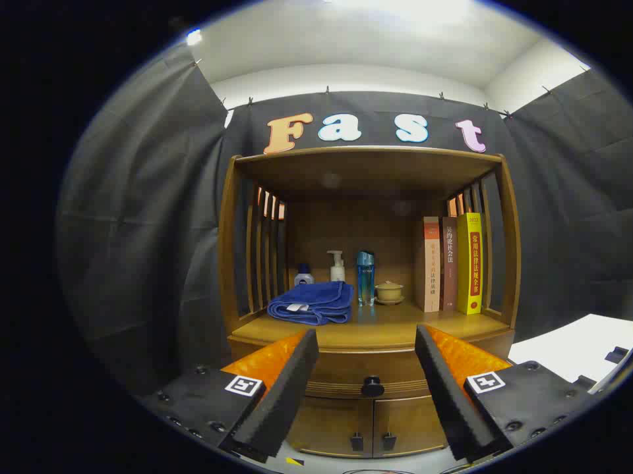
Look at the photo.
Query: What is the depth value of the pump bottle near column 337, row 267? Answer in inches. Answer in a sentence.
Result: The pump bottle near column 337, row 267 is at a depth of 27.9 inches.
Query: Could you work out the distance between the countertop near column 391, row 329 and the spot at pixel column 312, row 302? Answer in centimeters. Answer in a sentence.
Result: The Euclidean distance from the countertop near column 391, row 329 to the spot at pixel column 312, row 302 measures 19.7 centimeters.
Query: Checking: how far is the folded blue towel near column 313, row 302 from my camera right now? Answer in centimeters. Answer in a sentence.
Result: From the lens, the folded blue towel near column 313, row 302 is about 49.7 centimeters away.
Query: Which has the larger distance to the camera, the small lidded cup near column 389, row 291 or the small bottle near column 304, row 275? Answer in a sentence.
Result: Depth comparison of the small lidded cup near column 389, row 291 and the small bottle near column 304, row 275: the farther is the small bottle.
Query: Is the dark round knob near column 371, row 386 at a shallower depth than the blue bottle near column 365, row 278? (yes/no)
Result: Yes.
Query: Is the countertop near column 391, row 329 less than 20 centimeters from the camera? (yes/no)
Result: No.
